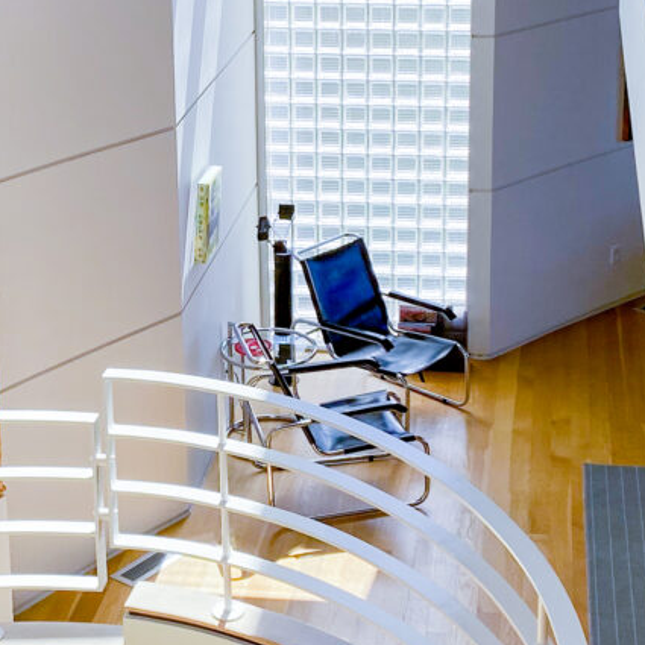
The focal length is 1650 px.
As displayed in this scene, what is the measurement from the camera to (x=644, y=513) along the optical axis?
7.84 m

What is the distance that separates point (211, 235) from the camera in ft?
27.1

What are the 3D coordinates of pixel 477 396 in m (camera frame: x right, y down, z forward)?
(0.87, 0.42, 9.36)

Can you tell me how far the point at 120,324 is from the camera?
7.20m

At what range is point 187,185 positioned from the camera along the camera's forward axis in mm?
7662

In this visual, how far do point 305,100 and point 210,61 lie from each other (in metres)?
1.63

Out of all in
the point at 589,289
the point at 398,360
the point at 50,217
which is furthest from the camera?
the point at 589,289

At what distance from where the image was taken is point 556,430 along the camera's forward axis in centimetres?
889

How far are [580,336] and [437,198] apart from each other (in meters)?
1.28

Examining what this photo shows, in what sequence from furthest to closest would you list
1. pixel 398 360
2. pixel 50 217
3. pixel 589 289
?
pixel 589 289, pixel 398 360, pixel 50 217

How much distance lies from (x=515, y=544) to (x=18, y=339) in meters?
3.44

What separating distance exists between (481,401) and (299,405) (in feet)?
15.3

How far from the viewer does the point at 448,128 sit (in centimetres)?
979

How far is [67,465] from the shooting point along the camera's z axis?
23.3 ft

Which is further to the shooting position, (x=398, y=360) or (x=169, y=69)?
(x=398, y=360)

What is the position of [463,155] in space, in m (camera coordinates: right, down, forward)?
(0.82, -0.97, 9.83)

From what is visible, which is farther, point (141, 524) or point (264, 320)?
point (264, 320)

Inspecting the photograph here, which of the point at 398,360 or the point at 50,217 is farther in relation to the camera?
the point at 398,360

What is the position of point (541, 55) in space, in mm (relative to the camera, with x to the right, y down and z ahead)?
(1258, -1541, 9825)

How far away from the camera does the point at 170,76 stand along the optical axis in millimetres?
7247

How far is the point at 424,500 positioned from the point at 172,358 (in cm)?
153

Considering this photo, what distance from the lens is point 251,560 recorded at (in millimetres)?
4750

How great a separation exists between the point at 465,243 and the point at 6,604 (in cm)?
427
